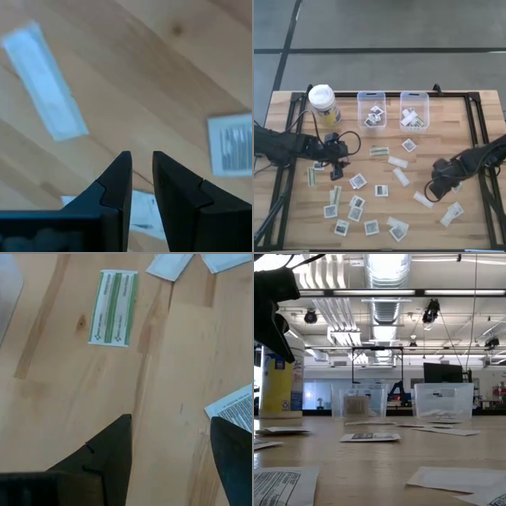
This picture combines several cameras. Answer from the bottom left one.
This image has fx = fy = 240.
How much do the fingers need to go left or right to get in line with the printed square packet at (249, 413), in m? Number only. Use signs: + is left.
-0.075

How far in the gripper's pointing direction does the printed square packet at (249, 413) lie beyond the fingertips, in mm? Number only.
95

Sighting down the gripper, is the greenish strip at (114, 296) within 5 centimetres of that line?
No.

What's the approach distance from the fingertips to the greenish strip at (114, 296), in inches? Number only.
6.7

